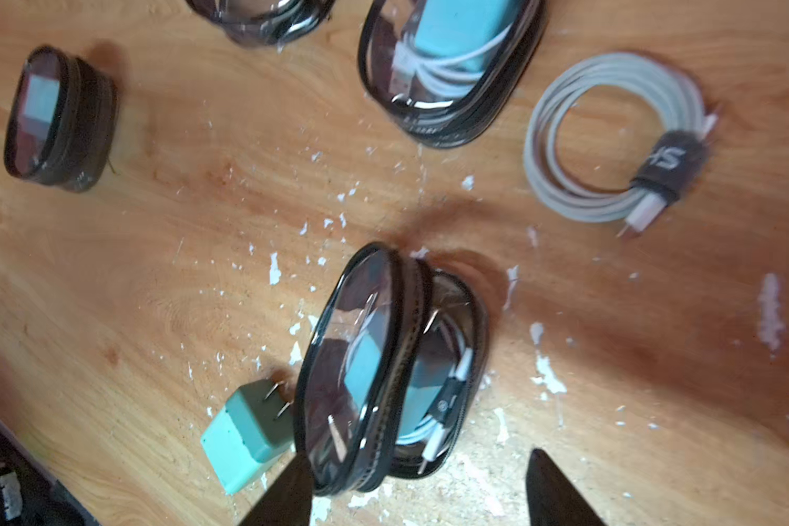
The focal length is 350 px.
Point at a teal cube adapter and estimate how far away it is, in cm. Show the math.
Pixel: (248, 433)
Endpoints: (222, 409), (274, 461)
Size in pixels = √((274 - 222)² + (461 - 409)²) = 74 px
Physical size ≈ 4.2 cm
Depth = focal length × physical size / size in pixels = 350 × 4.2 / 74 = 19.9 cm
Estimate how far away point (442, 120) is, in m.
0.166
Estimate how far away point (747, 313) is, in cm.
14.6
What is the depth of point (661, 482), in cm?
15.3
